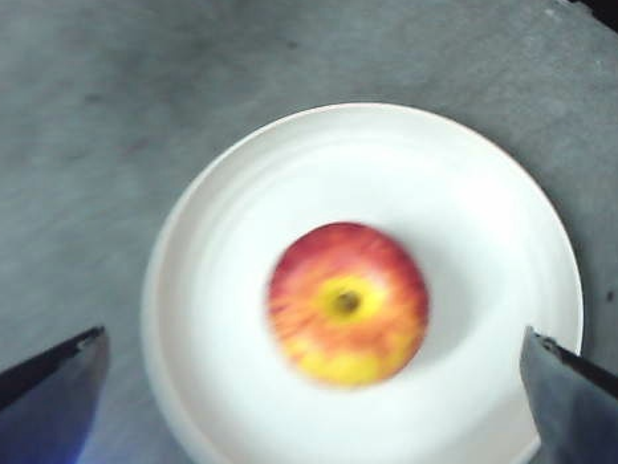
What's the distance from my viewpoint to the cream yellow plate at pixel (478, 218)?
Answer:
289 mm
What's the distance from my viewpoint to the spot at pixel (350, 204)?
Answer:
307 mm
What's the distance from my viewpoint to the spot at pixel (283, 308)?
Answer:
244 mm
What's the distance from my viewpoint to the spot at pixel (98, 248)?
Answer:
327 mm
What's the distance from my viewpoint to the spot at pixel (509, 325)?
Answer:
275 mm
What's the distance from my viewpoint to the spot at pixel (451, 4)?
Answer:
326 mm
